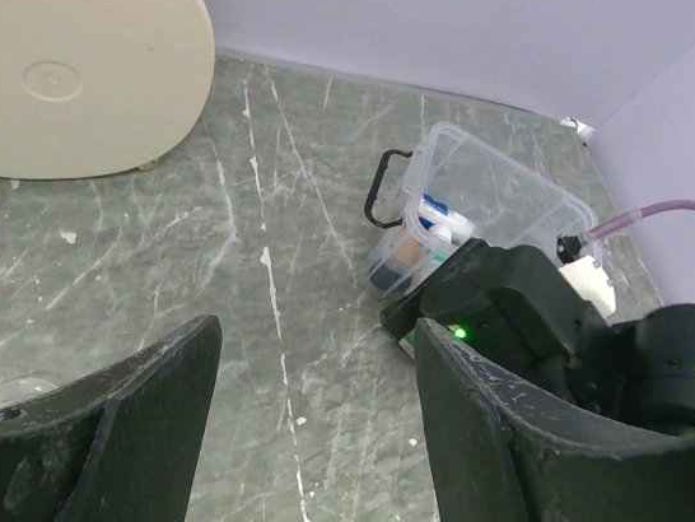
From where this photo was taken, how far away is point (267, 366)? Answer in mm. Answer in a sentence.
From where the picture was taken, point (267, 366) is about 447 mm away.
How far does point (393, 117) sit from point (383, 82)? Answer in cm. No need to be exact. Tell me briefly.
Straight-line distance, point (383, 82) to point (393, 117): 7 cm.
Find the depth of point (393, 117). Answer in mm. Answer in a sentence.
Point (393, 117) has a depth from the camera of 694 mm.
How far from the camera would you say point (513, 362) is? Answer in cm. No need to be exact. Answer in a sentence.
Point (513, 362) sits 26 cm from the camera.
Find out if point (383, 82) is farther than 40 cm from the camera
Yes.
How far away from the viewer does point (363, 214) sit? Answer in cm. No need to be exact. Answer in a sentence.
Point (363, 214) has a depth from the camera of 58 cm.
